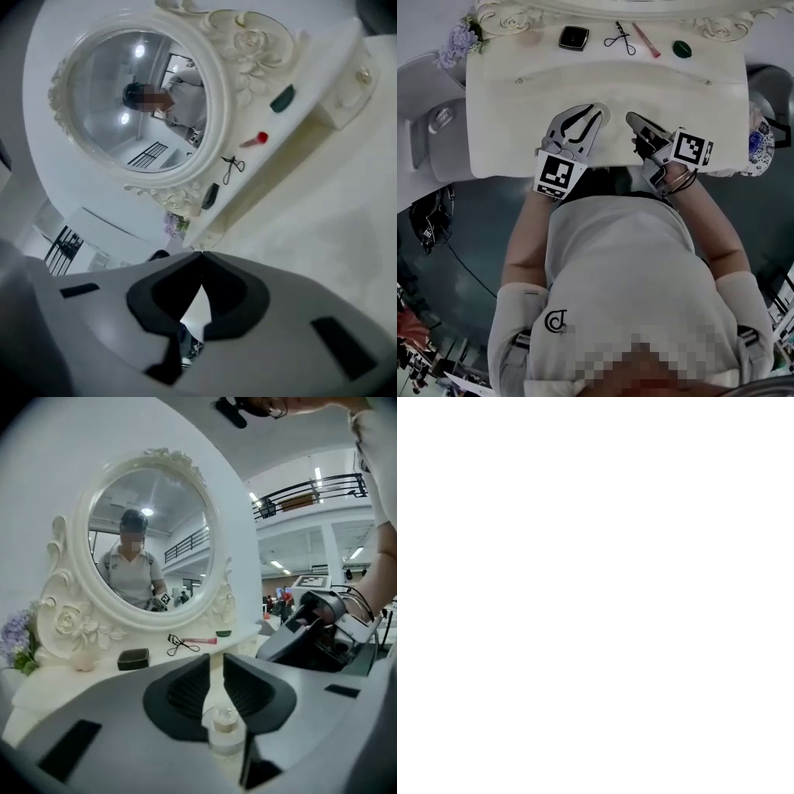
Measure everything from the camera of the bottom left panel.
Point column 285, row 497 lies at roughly 199.7 centimetres from the camera.
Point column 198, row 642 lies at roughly 33.0 centimetres from the camera.
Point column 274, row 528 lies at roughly 209.4 centimetres from the camera.
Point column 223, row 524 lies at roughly 49.4 centimetres from the camera.
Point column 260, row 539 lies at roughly 239.5 centimetres from the camera.
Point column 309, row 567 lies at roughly 374.9 centimetres from the camera.
